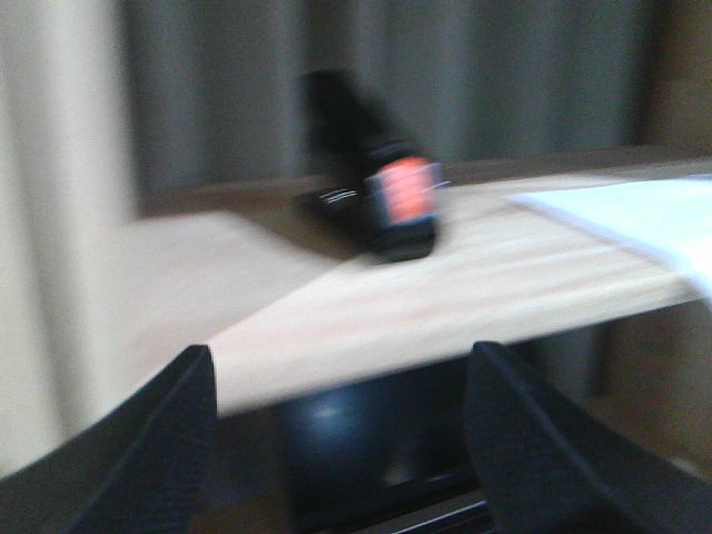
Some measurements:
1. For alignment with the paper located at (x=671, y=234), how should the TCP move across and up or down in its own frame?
19.0 cm to the right and 4.1 cm down
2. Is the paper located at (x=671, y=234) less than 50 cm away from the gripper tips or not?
Yes
